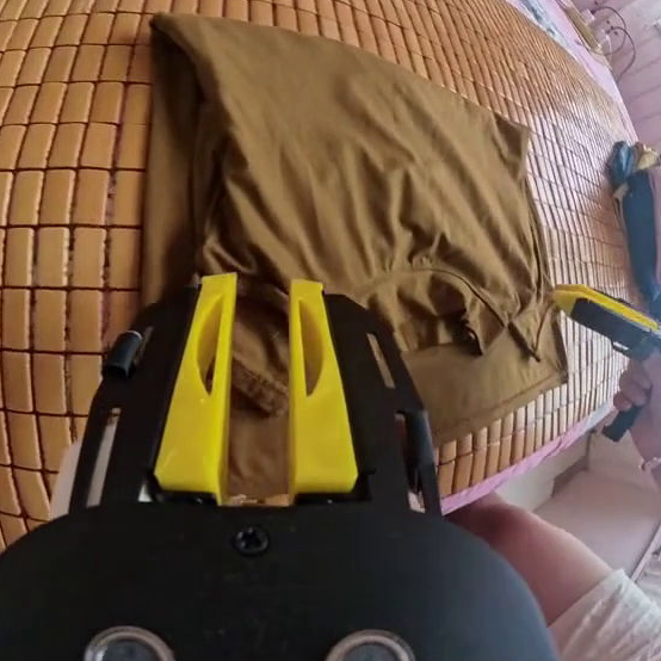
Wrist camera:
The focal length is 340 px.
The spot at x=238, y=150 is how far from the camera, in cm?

22.5cm.

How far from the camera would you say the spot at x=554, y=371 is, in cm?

46.1cm.

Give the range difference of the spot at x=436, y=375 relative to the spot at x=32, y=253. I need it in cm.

16.7cm.

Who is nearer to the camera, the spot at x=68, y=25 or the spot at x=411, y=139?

The spot at x=68, y=25.

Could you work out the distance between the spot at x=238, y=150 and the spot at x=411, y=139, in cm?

20.4cm.

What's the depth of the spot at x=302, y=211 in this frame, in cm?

26.2cm.

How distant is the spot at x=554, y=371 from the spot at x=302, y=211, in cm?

44.6cm.

